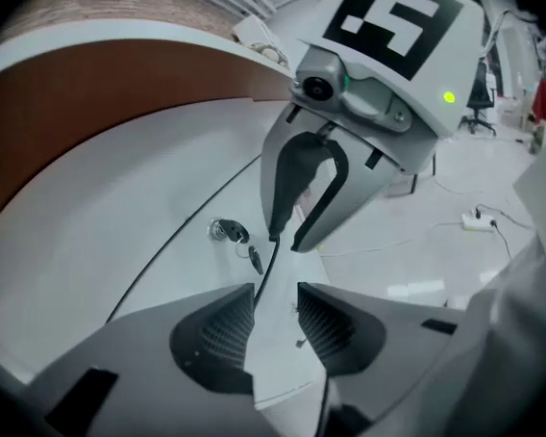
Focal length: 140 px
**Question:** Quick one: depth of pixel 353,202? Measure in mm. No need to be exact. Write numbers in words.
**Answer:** Ninety-eight millimetres

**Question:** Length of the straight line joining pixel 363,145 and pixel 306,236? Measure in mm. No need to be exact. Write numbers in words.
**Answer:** Eighty-six millimetres

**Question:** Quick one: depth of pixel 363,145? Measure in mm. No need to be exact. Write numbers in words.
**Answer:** Eighty-four millimetres

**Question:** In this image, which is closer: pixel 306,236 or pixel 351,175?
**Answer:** Pixel 351,175

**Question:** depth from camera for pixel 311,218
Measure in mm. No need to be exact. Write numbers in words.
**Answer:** One hundred twenty-five millimetres

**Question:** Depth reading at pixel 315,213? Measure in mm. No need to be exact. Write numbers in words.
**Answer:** One hundred twenty-two millimetres

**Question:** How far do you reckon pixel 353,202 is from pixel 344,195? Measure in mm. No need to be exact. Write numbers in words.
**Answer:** Eight millimetres

